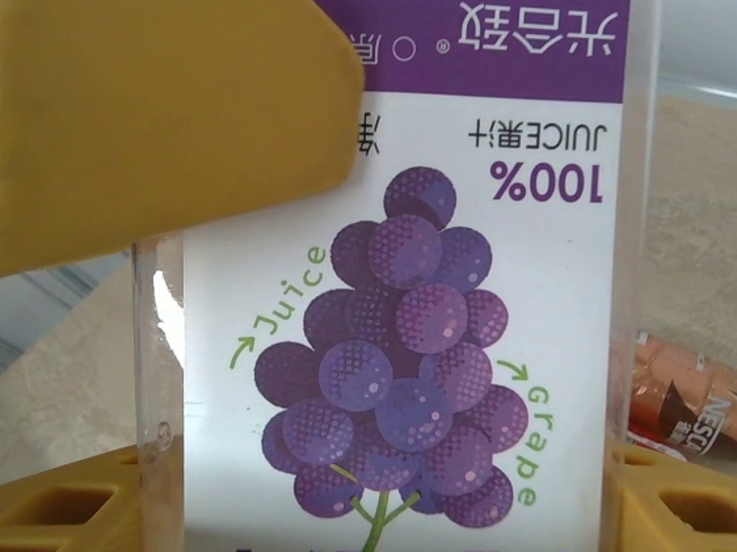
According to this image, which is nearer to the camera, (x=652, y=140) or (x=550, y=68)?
(x=550, y=68)

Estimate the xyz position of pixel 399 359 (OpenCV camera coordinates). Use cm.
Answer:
(0.4, 1.0, 6.3)

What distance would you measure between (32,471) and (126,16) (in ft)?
1.846

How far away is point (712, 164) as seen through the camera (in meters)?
0.451

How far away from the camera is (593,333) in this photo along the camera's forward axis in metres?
0.063

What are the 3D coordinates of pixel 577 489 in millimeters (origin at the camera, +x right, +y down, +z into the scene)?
(26, 27, 64)

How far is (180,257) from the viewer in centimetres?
6.2

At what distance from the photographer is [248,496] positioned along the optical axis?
63mm

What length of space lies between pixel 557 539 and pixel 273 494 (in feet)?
0.118

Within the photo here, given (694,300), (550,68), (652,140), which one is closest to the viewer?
(550,68)

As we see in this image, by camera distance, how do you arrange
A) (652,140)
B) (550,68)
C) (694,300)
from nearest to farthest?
(550,68) → (694,300) → (652,140)

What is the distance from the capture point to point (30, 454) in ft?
1.602

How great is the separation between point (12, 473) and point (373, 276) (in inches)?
22.18

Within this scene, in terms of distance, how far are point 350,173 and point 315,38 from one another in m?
0.015

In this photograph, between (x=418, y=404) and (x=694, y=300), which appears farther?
(x=694, y=300)

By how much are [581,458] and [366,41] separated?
5.7 cm

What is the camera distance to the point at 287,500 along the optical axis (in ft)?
0.209

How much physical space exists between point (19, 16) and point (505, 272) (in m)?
0.051

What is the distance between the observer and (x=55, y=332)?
577 millimetres

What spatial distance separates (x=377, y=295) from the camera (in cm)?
6.2

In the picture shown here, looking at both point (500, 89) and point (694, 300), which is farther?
point (694, 300)

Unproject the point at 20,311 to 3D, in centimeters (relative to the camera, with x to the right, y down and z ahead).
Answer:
(-41.4, 4.2, 61.9)

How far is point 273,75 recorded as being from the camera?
0.048 meters
